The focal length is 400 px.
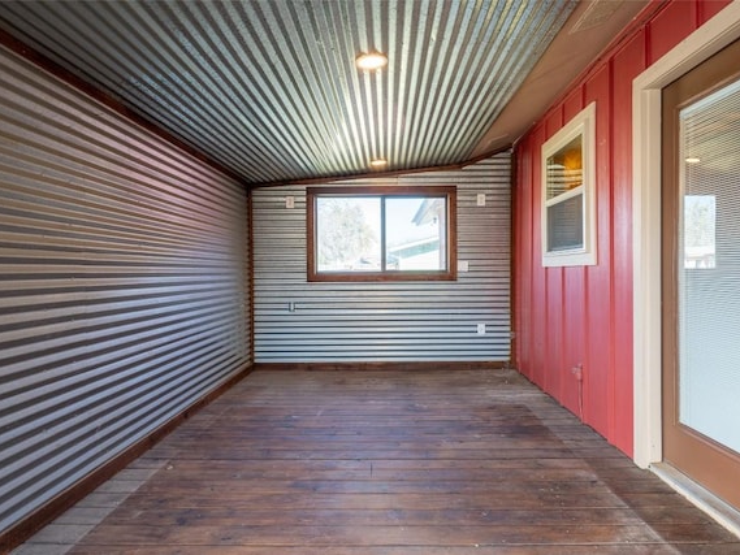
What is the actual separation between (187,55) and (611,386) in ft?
10.3

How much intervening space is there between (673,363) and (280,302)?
12.8 feet

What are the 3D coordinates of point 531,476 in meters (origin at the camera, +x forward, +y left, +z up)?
(2.26, -0.93, -1.14)

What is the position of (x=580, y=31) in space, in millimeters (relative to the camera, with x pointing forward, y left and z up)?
(2195, -1179, 1373)

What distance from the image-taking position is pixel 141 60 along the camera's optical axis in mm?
2067

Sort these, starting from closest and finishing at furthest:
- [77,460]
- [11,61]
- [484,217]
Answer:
[11,61] < [77,460] < [484,217]

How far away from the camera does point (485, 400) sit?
3.61m

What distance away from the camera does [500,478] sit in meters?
2.25

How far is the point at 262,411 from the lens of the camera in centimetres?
349

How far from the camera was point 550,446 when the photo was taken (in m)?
2.63

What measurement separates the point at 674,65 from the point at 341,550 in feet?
9.20

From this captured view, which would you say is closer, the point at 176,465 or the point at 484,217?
the point at 176,465

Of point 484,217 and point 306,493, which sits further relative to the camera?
point 484,217

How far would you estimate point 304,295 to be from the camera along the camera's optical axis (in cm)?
489

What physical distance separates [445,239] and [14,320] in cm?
393

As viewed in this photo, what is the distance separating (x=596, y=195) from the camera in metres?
2.74

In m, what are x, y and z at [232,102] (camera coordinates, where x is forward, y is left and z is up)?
(2.61, 0.88, 1.12)

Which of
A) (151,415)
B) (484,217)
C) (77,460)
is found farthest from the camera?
(484,217)

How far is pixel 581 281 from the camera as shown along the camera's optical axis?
297 cm

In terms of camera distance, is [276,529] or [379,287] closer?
[276,529]

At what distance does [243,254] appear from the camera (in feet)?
15.6

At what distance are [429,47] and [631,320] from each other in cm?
197

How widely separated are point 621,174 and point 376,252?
114 inches
